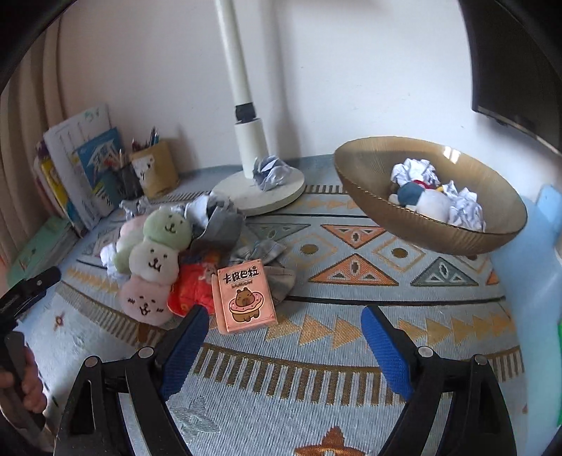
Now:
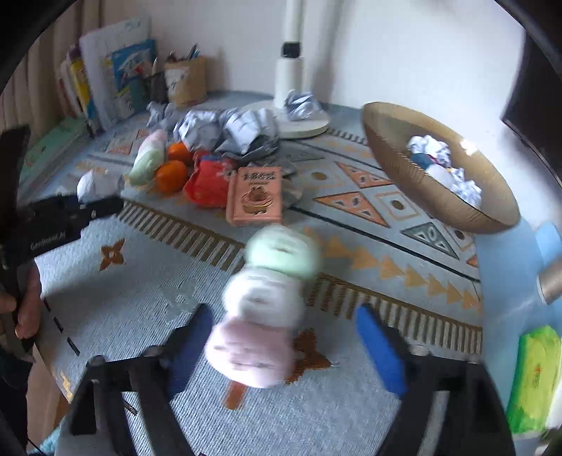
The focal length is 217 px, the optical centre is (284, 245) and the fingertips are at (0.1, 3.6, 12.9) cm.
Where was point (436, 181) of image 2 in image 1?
[428, 218]
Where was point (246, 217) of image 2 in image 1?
[239, 326]
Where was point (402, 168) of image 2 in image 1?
[388, 214]
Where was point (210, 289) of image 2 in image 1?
[221, 406]
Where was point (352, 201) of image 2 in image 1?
[351, 268]
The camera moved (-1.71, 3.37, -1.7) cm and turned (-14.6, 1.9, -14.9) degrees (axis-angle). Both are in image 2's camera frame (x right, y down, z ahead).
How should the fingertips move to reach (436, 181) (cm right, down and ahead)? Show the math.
Match in image 1: (428, 218)
Lens distortion: too large to triangulate
Depth by eye ≈ 14.5 cm
Right of the camera ≈ 13.0 cm
Down from the camera ≈ -5.5 cm
Offset = (right, down, depth) − fingertips = (13.0, -5.5, 14.5) − (0.1, 3.6, 12.9) = (12.9, -9.1, 1.6) cm
Is that point where the fingertips would close? no
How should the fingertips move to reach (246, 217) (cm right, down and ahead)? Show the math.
Match in image 1: (239, 326)
Lens distortion: too large to triangulate
Depth by eye ≈ 17.9 cm
Right of the camera = (x − centre x) × depth / focal length = (246 − 284) × 17.9 / 217 = -3.1 cm
Down from the camera = (y − centre y) × depth / focal length = (217 − 245) × 17.9 / 217 = -2.3 cm
Offset = (right, down, depth) − fingertips = (-3.1, -2.3, 17.9) − (0.1, 3.6, 12.9) = (-3.2, -5.9, 5.0) cm
Is that point where the fingertips would close? no
